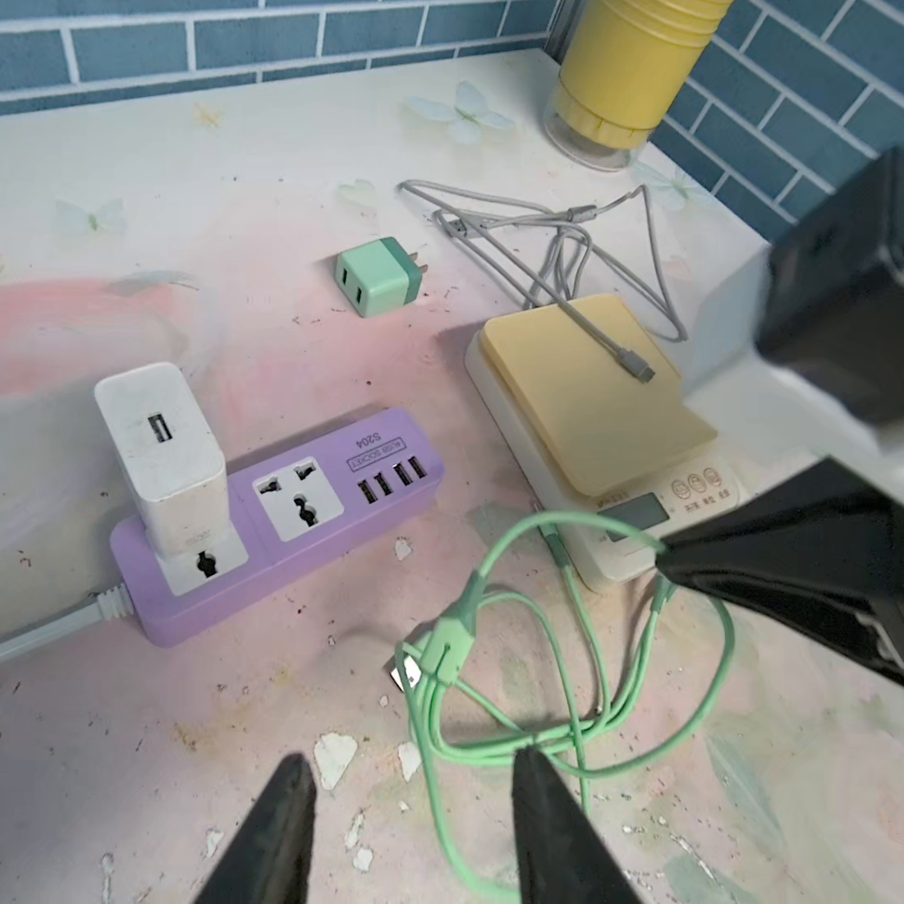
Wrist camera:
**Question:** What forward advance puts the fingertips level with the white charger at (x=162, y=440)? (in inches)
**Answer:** The white charger at (x=162, y=440): 4.8 in.

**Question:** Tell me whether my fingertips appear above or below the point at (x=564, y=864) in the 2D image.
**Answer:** The fingertips appear above the point at (x=564, y=864) in the 2D image.

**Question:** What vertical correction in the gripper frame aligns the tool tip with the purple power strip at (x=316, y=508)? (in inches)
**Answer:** It's 2.2 in down.

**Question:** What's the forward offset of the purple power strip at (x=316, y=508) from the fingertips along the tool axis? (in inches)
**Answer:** It's 6.3 in.

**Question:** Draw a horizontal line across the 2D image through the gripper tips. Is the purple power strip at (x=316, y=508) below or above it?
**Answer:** The purple power strip at (x=316, y=508) appears above the gripper tips in the 2D image.

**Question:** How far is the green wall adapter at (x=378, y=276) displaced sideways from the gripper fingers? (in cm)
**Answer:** That's 2.2 cm left.

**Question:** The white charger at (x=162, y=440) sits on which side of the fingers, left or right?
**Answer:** Left, as far as I can tell.

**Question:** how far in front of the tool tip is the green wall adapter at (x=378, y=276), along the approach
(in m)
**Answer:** 0.308 m in the pointing direction.

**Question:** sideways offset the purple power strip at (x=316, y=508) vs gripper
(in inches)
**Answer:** Looks like 1.8 in left.

